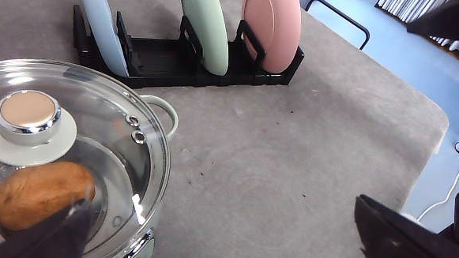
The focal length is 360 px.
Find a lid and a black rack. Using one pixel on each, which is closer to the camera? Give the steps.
Lid: at (118, 142), depth ≈ 44.5 cm
Black rack: at (158, 61), depth ≈ 67.9 cm
Depths: 44.5 < 67.9
Closer: lid
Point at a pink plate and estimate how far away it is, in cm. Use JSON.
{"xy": [270, 5], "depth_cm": 63.1}
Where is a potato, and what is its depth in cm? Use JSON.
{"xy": [33, 193], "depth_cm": 34.3}
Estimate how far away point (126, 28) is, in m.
0.727
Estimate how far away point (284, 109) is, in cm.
70.2
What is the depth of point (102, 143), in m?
0.460
